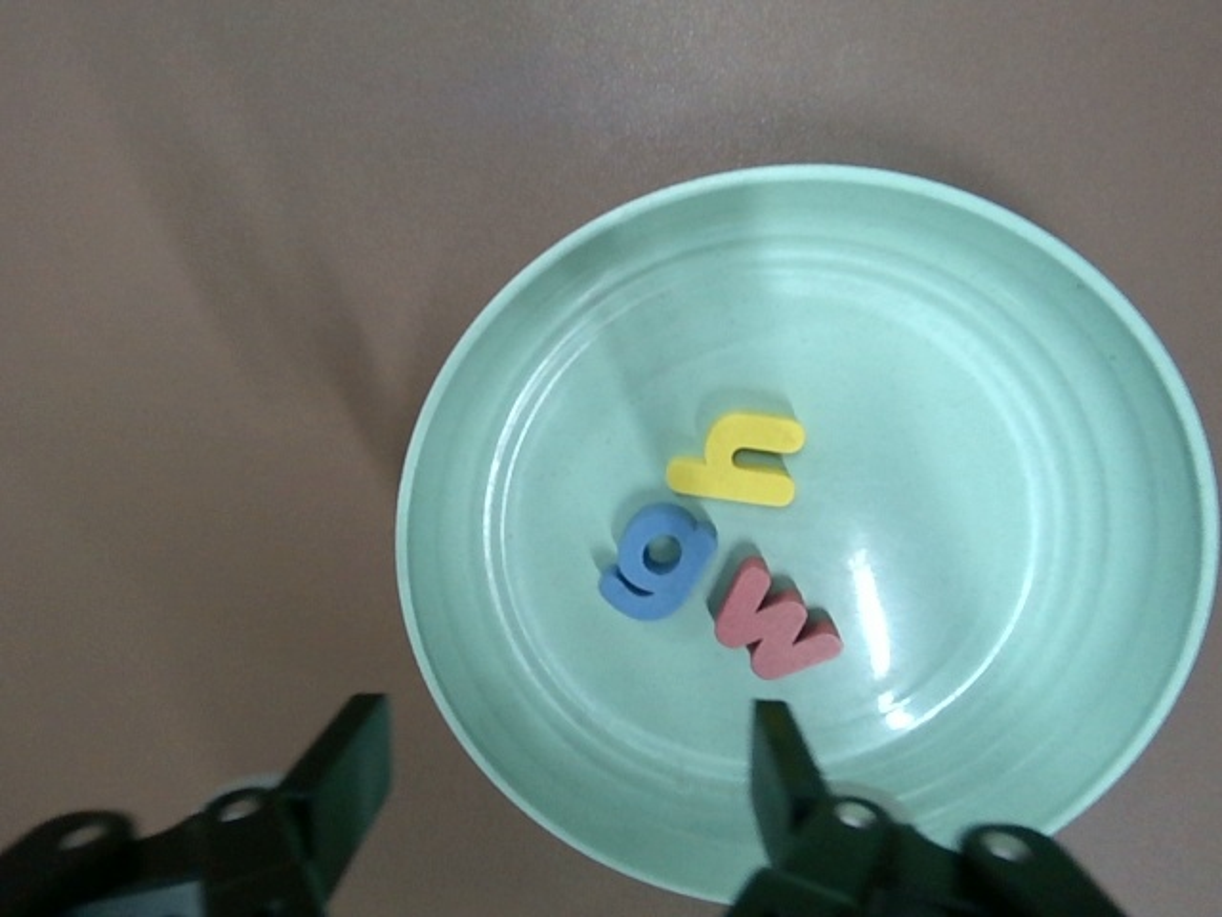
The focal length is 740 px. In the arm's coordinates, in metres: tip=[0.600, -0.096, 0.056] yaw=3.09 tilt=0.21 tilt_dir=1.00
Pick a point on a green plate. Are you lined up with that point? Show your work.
Green plate: pixel (999, 526)
Going straight down, the gripper lands at: (601, 629)
Error right in the picture: about 0.107 m
Error up in the picture: about 0.035 m
Picture right, in the arm's axes = (cos(yaw), sin(yaw)) = (cos(3.09), sin(3.09)) = (-0.999, 0.052)
Picture up, in the arm's axes = (-sin(yaw), cos(yaw)) = (-0.052, -0.999)
Move = error right * picture right + error up * picture up = 0.107 * (-0.999, 0.052) + 0.035 * (-0.052, -0.999) = (-0.109, -0.029) m
New position = tip + move = (0.600, -0.096) + (-0.109, -0.029) = (0.491, -0.125) m
Distance to move = sqrt((-0.109)^2 + (-0.029)^2) = 0.113 m
Lined up (within 0.02 m)? 0.113 >= 0.02, so no
